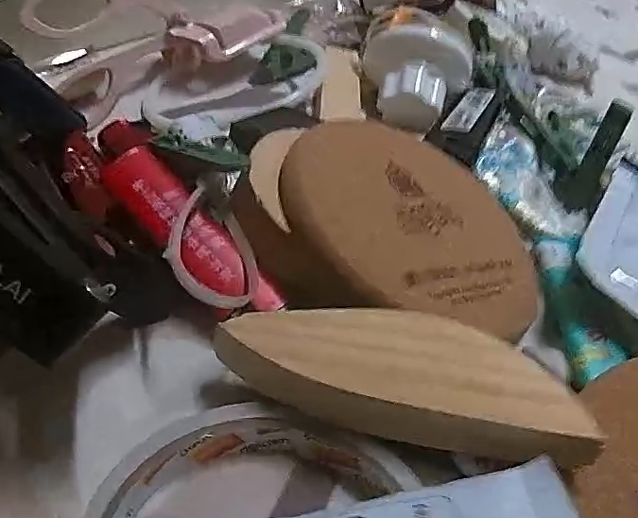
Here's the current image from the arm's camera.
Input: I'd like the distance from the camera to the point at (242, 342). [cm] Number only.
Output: 14.2
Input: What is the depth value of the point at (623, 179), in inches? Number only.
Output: 9.1
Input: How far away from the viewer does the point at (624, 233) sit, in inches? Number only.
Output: 7.8
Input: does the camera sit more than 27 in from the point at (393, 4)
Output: No
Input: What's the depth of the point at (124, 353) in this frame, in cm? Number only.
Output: 15.8
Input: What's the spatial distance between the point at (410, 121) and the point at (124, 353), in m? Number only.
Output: 0.165
